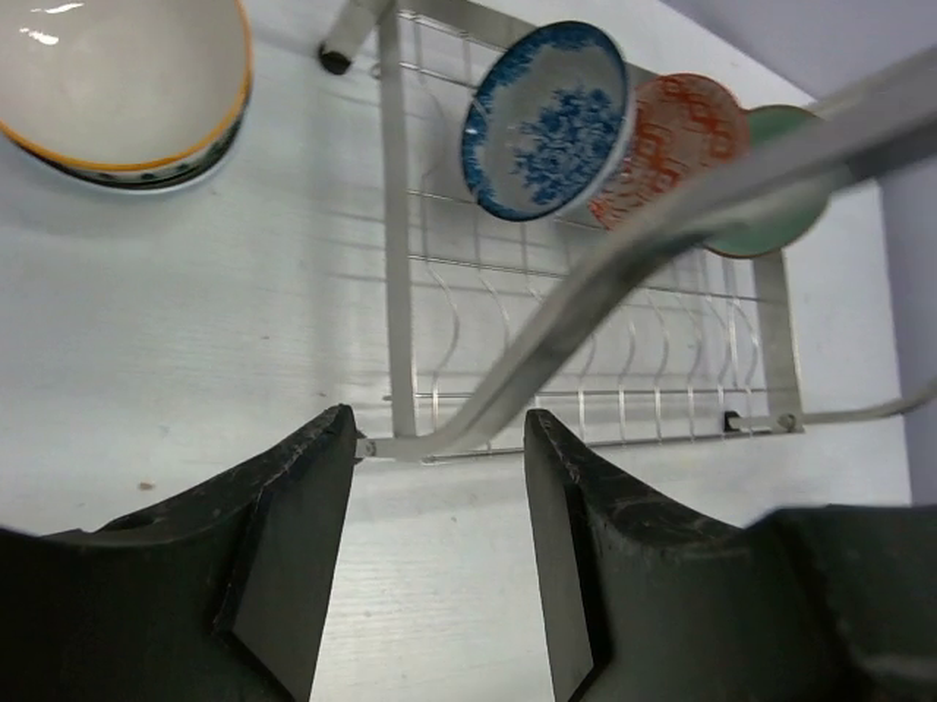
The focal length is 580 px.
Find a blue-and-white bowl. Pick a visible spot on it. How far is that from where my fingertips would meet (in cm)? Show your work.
Where the fingertips would meet: at (436, 421), depth ≈ 14.9 cm
Blue-and-white bowl: at (548, 125), depth ≈ 38.9 cm
Forward = object depth - fingertip depth = 38.9 - 14.9 = 24.0 cm
Right of the fingertips ≈ 6.7 cm
Down from the fingertips ≈ -17.4 cm
Distance = √(forward² + right² + down²) = √(24.0² + 6.7² + (-17.4)²) = 30.4 cm
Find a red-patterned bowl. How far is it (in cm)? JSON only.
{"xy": [688, 125], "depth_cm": 42.5}
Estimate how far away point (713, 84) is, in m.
0.390
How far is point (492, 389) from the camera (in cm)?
20.8
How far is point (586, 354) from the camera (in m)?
0.462
